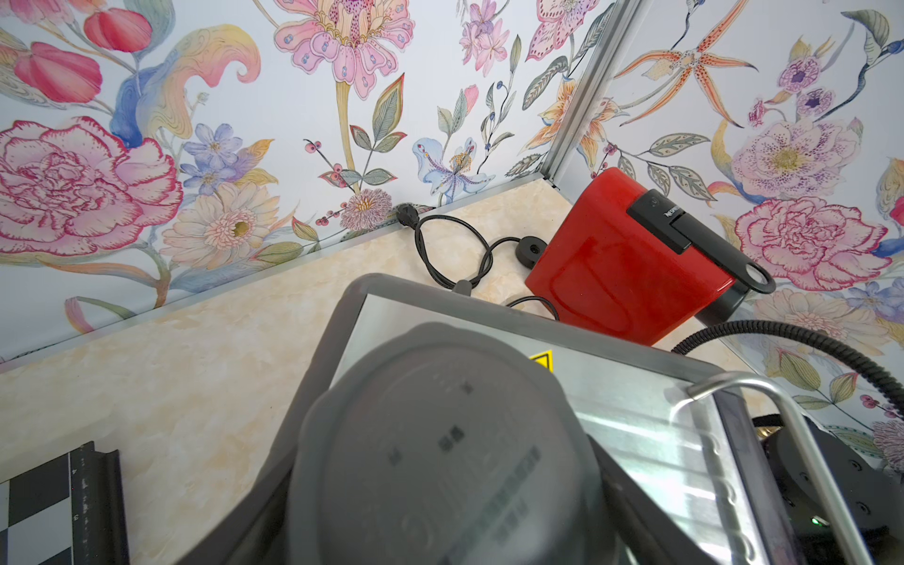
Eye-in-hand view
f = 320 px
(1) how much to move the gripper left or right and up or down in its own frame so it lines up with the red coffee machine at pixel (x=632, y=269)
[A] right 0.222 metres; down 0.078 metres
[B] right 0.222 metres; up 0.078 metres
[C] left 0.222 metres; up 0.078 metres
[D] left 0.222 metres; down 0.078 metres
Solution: A
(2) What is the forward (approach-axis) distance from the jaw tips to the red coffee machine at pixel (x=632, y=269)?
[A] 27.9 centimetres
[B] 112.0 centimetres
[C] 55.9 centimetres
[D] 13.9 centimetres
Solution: A
